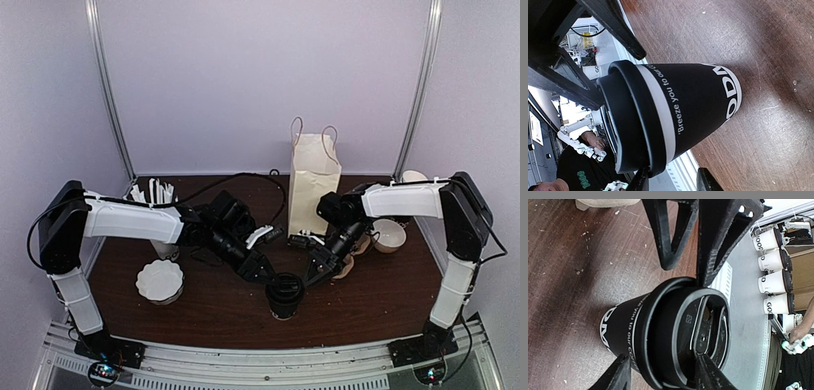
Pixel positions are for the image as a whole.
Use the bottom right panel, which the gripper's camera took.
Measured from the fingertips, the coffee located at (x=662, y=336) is 0.02 meters away.
